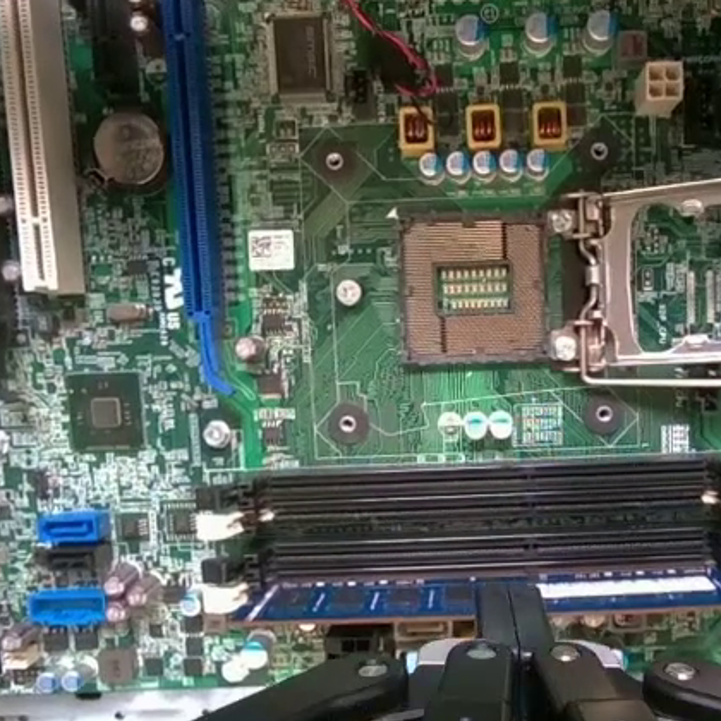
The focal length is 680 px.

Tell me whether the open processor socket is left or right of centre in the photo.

Right.

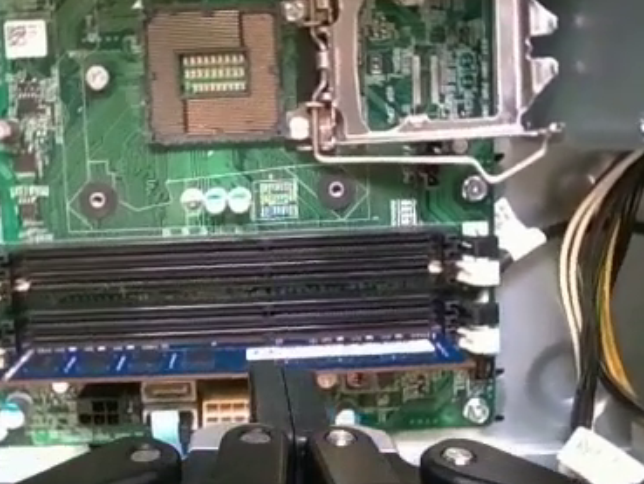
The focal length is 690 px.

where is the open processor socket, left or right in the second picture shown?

Left.

